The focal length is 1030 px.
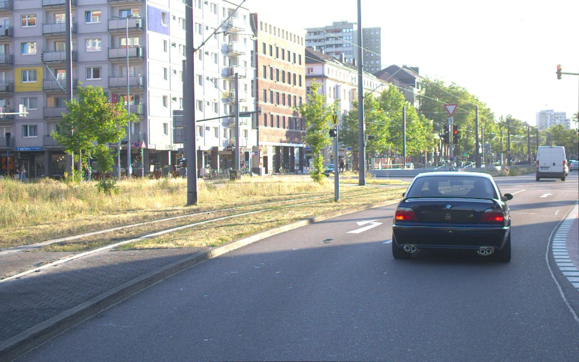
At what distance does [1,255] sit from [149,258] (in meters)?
2.99

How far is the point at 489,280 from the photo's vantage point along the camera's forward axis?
1395 centimetres

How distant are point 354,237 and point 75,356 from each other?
13559 mm

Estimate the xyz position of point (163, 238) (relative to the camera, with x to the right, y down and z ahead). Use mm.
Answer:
(-2525, 1226, 21009)

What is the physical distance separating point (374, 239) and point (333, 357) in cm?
1250

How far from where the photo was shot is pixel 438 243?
15044 millimetres

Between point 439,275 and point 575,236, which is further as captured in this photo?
point 575,236

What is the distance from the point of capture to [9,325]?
9376mm

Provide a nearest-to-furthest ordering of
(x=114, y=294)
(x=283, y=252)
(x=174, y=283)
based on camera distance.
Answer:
(x=114, y=294)
(x=174, y=283)
(x=283, y=252)

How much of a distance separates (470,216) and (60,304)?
6592 mm

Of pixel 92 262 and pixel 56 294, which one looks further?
pixel 92 262

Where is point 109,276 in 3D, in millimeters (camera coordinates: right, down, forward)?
(-2304, 1274, 13364)

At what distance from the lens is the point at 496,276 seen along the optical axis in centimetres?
1451

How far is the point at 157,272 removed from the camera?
13.5 m

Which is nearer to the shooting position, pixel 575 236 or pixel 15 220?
pixel 575 236

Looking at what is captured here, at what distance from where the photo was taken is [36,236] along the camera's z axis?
21.6m

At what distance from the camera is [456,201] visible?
14.9 m

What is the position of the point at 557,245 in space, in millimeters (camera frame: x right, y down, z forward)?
(5262, 1323, 20136)

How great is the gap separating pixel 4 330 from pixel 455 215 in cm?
768

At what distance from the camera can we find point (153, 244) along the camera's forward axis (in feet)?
61.5

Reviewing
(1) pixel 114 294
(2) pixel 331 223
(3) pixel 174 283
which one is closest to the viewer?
(1) pixel 114 294

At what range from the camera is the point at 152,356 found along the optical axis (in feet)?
27.0

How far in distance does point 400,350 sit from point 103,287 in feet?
15.5
